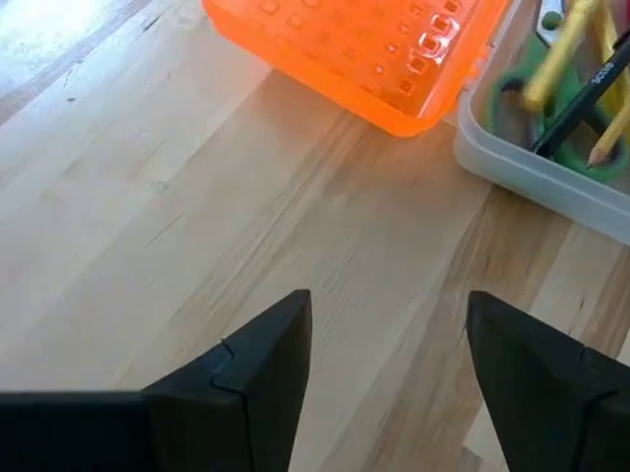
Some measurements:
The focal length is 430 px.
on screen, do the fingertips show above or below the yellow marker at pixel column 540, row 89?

below

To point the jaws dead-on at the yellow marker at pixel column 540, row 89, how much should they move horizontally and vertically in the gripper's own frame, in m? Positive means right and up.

[0.084, 0.054]

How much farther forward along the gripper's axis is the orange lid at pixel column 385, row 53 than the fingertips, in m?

0.163

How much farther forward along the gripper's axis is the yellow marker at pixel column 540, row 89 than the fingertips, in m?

0.136

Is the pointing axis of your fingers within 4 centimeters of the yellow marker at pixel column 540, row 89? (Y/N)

N

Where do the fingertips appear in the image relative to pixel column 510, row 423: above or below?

above

